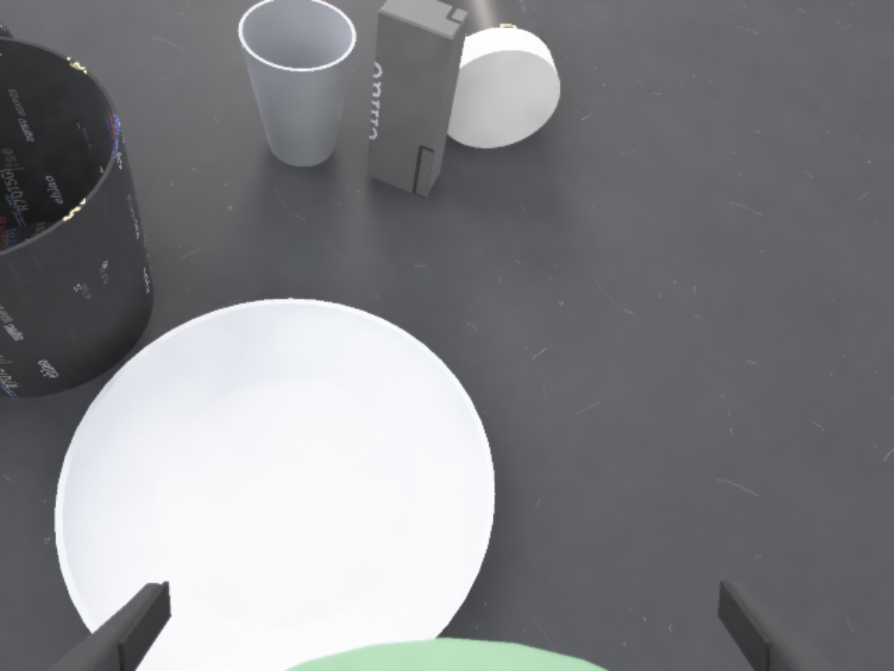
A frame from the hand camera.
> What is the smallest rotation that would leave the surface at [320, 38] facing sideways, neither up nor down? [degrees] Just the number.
7
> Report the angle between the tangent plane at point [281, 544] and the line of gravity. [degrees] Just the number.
90
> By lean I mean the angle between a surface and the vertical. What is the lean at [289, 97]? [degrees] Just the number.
7
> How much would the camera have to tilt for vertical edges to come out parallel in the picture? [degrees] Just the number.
58
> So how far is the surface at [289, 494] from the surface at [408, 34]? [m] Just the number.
0.18
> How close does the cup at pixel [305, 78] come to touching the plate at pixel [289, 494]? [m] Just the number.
0.08
